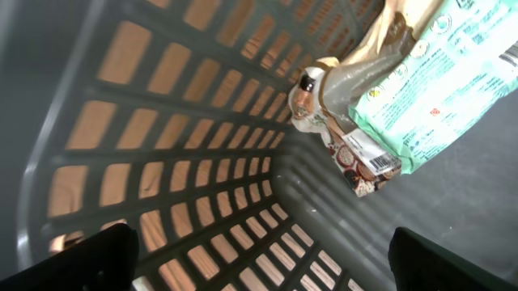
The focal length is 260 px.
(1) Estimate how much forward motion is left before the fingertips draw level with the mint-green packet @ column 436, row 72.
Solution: Still 0.11 m.
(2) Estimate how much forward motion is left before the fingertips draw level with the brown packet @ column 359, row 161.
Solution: Still 0.14 m.
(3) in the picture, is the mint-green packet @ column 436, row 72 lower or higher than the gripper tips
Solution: The mint-green packet @ column 436, row 72 is higher in the picture.
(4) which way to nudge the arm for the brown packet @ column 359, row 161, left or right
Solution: I'd say right.
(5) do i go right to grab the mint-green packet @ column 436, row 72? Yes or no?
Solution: Yes
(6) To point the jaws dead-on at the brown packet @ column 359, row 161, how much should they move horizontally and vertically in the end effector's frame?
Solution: You'd move 0.09 m right and 0.05 m down.
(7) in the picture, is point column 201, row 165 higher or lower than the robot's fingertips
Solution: Point column 201, row 165 is higher in the picture.
